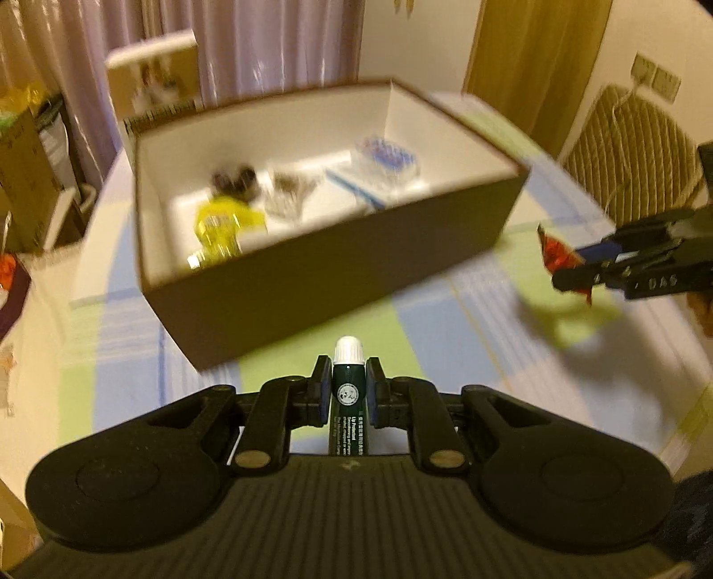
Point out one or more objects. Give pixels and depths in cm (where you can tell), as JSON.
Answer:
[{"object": "yellow packet", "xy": [225, 223], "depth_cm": 32.9}, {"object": "white cap", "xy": [348, 352], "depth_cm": 14.6}, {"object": "blue-and-white pack", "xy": [383, 167], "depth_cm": 40.0}, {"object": "red wrapper", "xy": [559, 256]}, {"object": "clear crinkled wrapper", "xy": [290, 196]}]

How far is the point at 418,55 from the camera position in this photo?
831 millimetres

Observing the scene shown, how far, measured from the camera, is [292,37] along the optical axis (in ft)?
3.734

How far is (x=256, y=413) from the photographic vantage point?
0.079 metres

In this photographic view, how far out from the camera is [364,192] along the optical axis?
39.3 cm

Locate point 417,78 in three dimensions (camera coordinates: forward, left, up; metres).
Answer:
(0.884, -0.210, 0.641)

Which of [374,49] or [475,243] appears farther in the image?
[374,49]

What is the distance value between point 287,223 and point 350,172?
0.117 metres

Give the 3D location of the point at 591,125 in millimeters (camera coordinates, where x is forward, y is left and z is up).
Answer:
(728, -737, 480)

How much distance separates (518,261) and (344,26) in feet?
4.497

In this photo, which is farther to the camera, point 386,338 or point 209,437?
point 386,338

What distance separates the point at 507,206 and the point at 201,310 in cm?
29.1

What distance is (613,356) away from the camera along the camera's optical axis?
27.9 cm

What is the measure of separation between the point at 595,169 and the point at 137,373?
3.779ft

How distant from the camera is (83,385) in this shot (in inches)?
8.76

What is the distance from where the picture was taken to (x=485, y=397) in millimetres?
84

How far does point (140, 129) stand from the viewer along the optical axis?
28.1 cm

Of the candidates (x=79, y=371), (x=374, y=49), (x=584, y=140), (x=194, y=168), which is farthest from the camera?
(x=374, y=49)
